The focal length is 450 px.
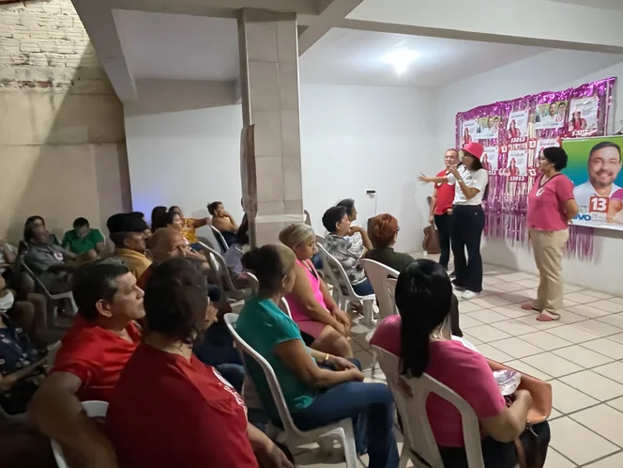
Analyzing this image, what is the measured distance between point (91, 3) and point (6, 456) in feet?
7.30

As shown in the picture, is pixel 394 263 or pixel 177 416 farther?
pixel 394 263

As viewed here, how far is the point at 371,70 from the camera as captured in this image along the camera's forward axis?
5.36 m

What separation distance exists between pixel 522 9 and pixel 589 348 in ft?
8.14

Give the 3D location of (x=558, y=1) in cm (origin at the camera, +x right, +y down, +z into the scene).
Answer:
(191, -179, 347)

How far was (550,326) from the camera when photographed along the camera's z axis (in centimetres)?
363

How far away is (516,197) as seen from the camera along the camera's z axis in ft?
17.8

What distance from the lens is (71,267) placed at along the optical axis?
4007mm

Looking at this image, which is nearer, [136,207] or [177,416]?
[177,416]

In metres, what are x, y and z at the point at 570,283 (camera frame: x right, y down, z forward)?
(2.77, 0.52, 4.85)

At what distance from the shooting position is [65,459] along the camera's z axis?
3.90 ft

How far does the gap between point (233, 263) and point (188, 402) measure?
2.71 m

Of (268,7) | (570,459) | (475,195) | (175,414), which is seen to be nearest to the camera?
(175,414)

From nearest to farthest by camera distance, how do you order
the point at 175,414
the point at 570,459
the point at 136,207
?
the point at 175,414, the point at 570,459, the point at 136,207

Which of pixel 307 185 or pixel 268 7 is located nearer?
pixel 268 7

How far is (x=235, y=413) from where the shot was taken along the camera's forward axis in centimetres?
117

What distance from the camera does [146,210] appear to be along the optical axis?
549cm

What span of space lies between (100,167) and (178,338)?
480 cm

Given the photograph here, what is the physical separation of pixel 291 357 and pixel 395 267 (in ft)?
4.40

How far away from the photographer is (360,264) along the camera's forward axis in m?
3.16

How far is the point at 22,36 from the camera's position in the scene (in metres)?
4.89

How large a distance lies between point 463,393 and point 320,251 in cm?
221

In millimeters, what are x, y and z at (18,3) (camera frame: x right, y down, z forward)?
(-3187, -2504, 4838)
